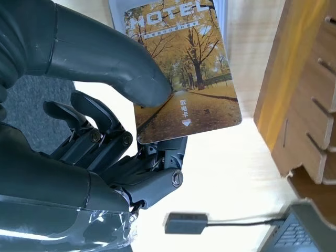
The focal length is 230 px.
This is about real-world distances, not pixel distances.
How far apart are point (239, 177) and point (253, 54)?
0.645 feet

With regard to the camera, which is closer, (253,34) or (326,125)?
(326,125)

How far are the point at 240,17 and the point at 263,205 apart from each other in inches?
12.82

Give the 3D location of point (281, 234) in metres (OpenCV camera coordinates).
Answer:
(0.224, 0.214, 0.447)

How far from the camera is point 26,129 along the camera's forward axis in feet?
3.626

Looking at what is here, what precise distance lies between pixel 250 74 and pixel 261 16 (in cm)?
5.9

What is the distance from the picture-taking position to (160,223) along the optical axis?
1.366ft

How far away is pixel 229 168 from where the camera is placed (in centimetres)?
34.3

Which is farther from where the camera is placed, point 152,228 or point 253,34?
point 152,228

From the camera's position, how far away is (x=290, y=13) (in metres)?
0.200

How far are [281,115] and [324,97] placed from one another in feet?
0.194

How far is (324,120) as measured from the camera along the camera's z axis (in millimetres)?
153

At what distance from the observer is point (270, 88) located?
0.237m

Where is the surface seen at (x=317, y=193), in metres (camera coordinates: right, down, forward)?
(0.120, 0.054, 0.183)

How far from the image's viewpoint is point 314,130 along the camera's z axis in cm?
16.4

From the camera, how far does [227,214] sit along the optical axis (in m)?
0.414

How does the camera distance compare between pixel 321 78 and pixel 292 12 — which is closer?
pixel 321 78

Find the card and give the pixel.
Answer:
[185, 68]
